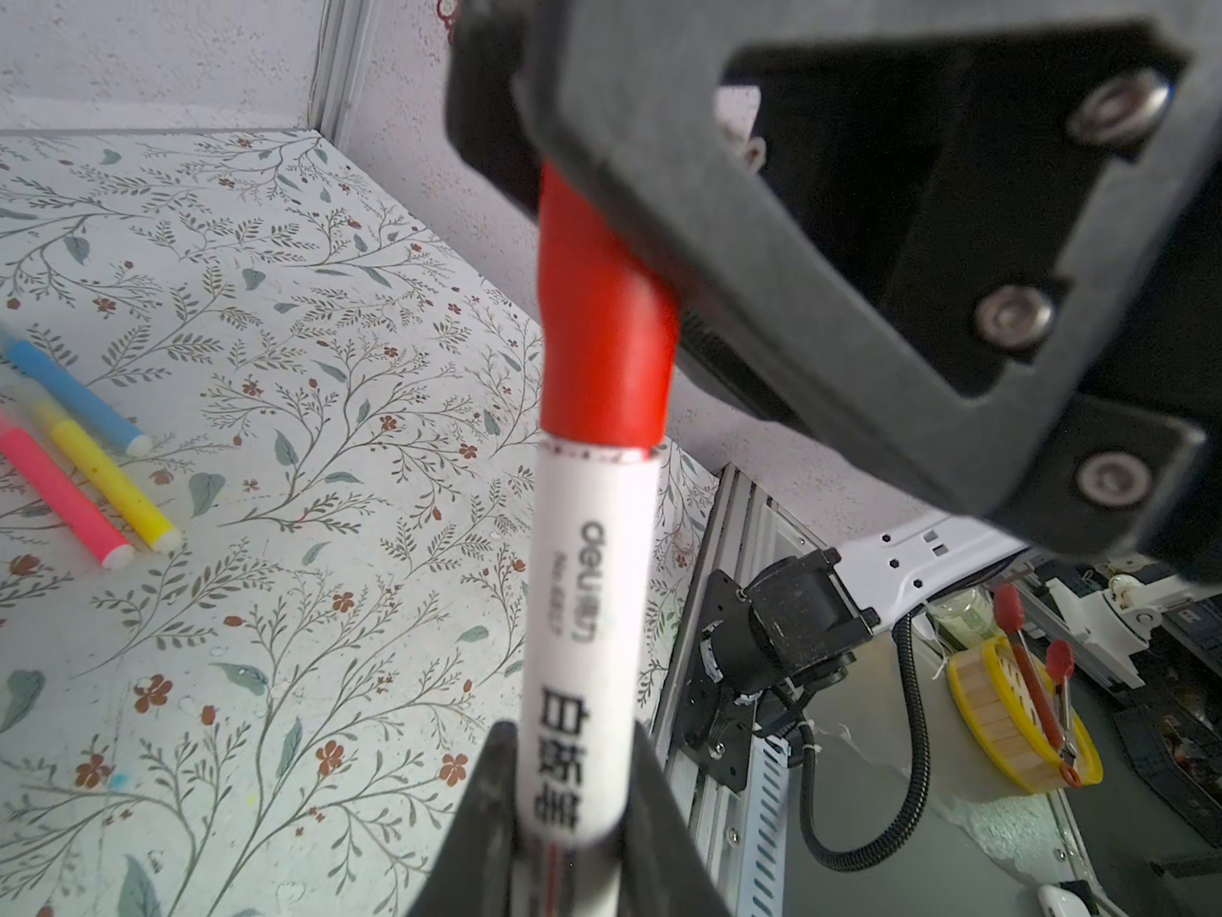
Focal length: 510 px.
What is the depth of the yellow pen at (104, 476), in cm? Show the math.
Real size ≈ 13.8 cm
Edge pixels: (17, 384), (174, 550)
Size in pixels = √((174 - 17)² + (550 - 384)²) = 228 px
Depth = focal length × real size / size in pixels = 510 × 13.8 / 228 = 30.9 cm
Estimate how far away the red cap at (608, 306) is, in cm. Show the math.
Real size ≈ 1.4 cm
Edge pixels: (540, 306), (677, 306)
Size in pixels = 677 - 540 = 137 px
Depth = focal length × real size / size in pixels = 510 × 1.4 / 137 = 5.2 cm
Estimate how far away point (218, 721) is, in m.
0.28
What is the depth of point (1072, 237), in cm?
6.1
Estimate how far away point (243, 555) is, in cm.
33.3
